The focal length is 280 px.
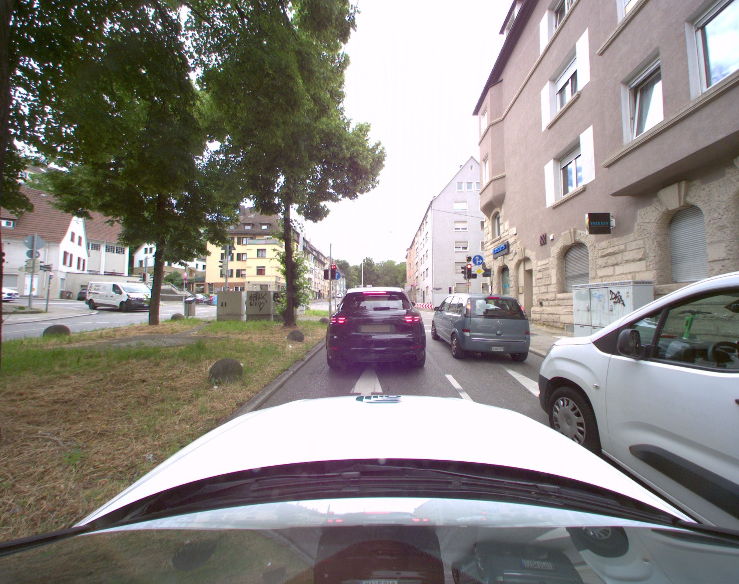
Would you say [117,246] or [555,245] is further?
[555,245]

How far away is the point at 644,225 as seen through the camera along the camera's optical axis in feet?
23.3

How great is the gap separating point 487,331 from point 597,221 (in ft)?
17.0

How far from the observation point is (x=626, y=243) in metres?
7.61

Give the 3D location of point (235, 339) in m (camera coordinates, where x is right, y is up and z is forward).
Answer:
(-3.79, -1.32, 7.53)

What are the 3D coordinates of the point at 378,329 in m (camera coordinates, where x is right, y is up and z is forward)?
(0.07, -0.70, 4.95)

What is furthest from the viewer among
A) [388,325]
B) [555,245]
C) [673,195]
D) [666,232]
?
[555,245]

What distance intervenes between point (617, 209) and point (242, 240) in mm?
54027

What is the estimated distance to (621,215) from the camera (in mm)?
7760

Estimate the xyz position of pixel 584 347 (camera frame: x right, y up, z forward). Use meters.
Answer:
(1.95, -0.53, 2.57)

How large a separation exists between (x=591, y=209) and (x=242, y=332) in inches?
470

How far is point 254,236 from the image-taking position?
50772 millimetres

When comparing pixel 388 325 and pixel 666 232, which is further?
pixel 666 232

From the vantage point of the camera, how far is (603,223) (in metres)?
7.98

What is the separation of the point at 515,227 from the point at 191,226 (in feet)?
46.2

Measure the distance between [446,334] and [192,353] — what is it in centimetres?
590

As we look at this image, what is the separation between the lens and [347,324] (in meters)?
5.05

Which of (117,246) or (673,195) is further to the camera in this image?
(117,246)

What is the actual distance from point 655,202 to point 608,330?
727 centimetres

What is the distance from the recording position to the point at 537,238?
12027 millimetres

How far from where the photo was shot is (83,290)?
3420cm

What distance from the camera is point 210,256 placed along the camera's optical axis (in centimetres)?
969

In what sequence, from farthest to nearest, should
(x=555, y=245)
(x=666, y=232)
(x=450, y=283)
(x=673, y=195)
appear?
(x=450, y=283) → (x=555, y=245) → (x=666, y=232) → (x=673, y=195)
